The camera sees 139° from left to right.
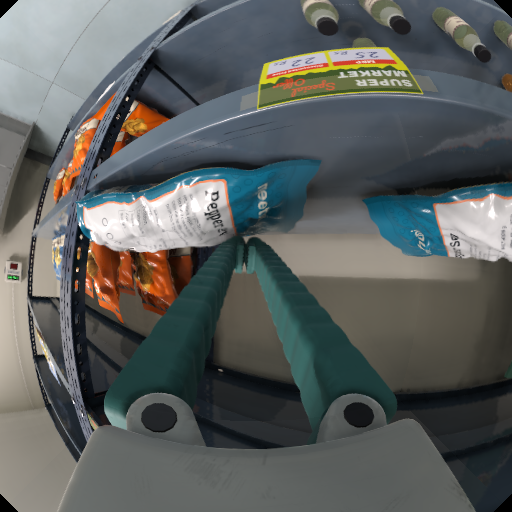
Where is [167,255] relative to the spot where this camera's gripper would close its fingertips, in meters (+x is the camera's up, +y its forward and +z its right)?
(-0.002, 0.156, -0.190)

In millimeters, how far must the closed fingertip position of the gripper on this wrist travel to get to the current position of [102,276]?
283

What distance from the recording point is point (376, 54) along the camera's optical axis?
0.089m

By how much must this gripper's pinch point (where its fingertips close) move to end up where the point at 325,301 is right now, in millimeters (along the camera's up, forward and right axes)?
(-111, 169, 180)

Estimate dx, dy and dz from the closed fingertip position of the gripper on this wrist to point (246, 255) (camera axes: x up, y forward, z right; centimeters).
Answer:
(-0.3, -0.9, 0.2)

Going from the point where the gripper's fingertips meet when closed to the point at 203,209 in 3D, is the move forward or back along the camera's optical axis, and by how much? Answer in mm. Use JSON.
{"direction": "back", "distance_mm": 87}

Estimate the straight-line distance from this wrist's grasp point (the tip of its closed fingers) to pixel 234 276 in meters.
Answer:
0.290

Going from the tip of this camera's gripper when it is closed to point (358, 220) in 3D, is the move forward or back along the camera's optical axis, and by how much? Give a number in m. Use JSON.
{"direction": "forward", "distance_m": 0.043}

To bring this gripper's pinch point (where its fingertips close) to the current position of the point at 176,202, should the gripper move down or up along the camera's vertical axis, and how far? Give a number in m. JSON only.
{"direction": "up", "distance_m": 0.053}

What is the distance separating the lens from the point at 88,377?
25.5 cm

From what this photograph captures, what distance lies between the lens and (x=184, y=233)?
243 millimetres

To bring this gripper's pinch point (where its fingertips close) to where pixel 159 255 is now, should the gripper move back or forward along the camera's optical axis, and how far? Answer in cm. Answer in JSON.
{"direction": "forward", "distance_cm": 14.2}

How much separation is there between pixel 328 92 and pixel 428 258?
0.464 m

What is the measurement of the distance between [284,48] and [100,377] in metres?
0.901

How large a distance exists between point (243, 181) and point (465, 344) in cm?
60.7

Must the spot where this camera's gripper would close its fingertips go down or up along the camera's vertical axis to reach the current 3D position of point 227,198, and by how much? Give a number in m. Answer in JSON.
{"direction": "up", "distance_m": 0.056}

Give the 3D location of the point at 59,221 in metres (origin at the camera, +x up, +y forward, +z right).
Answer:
(0.106, 0.440, -0.604)

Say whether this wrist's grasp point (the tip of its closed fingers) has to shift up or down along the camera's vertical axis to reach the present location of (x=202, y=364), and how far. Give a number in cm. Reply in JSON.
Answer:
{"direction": "down", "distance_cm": 5.6}

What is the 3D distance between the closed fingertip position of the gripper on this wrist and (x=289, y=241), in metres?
0.249

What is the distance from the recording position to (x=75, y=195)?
10.69 inches
